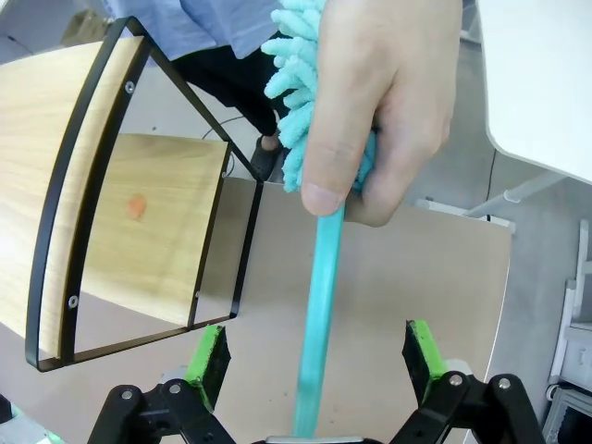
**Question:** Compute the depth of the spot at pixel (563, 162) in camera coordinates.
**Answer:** Looks like 0.45m.

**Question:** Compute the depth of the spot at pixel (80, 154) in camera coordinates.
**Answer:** Looks like 0.16m.

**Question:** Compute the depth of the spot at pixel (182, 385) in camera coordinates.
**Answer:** Looks like 0.10m.

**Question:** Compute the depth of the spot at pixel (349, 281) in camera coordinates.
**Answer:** Looks like 0.46m.

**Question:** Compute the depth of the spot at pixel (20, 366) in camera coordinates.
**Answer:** Looks like 0.51m.

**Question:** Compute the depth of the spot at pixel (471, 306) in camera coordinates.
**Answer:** Looks like 0.44m.

